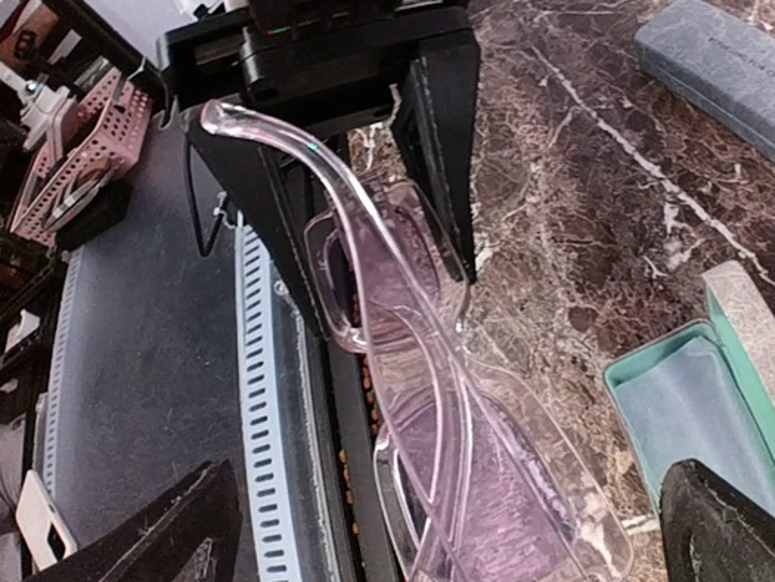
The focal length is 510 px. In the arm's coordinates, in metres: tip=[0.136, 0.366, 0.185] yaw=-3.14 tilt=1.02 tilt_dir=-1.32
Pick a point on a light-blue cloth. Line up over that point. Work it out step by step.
Light-blue cloth: pixel (684, 408)
Going straight down, the gripper lands at: (579, 497)
Gap right in the image ≈ 0.059 m
Gap up in the image ≈ 0.039 m
Image right, in the arm's axes = (cos(yaw), sin(yaw)) = (cos(-3.14), sin(-3.14)) = (-1.000, -0.002)
Image up, in the arm's axes = (-sin(yaw), cos(yaw)) = (0.002, -1.000)
Move = gap right · image right + gap up · image up = 0.059 · (-1.000, -0.002) + 0.039 · (0.002, -1.000) = (-0.059, -0.039) m
Goal = tip + move = (0.136, 0.366) + (-0.059, -0.039) = (0.077, 0.327) m
Length of the move = √((-0.059)² + (-0.039)²) = 0.071 m
Lined up already (within 0.02 m)? 0.071 ≥ 0.02, so no
